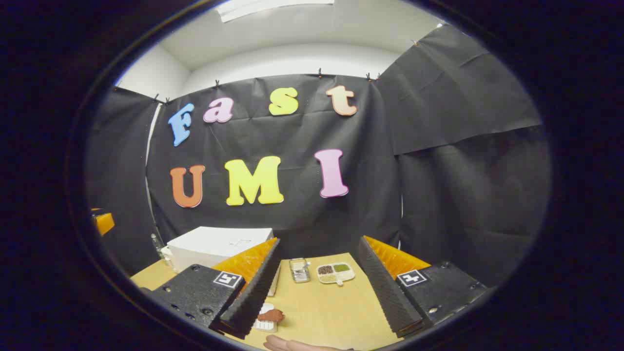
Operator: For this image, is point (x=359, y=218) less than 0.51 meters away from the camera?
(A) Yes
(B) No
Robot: B
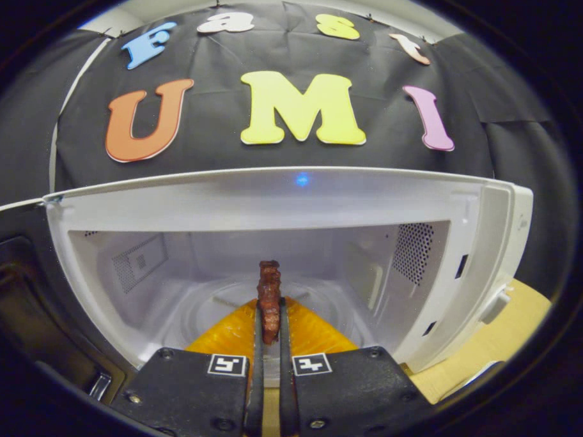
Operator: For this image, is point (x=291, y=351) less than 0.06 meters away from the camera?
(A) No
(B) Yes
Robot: A
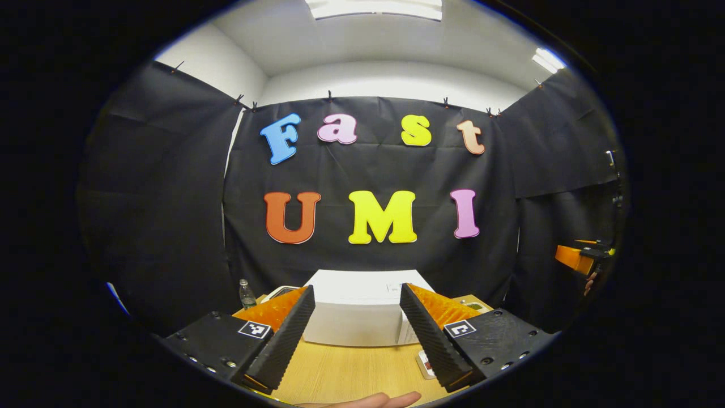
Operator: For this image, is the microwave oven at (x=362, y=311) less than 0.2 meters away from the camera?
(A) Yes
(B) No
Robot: B
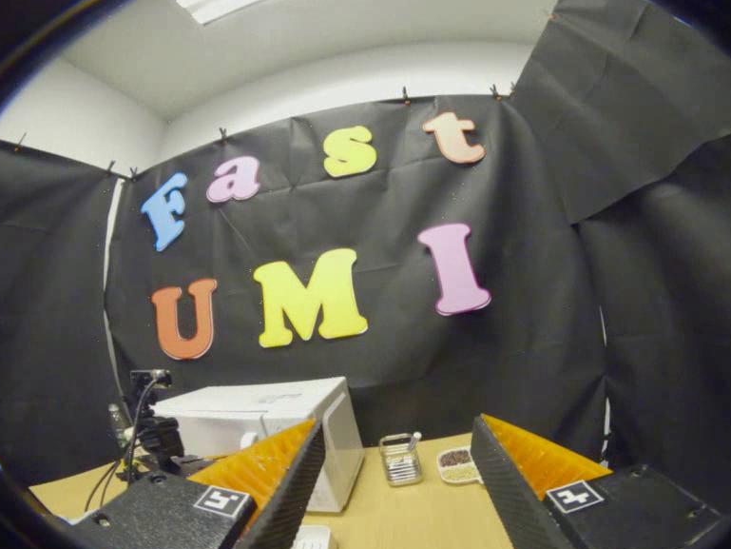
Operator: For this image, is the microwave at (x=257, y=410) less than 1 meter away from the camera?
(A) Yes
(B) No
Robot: A
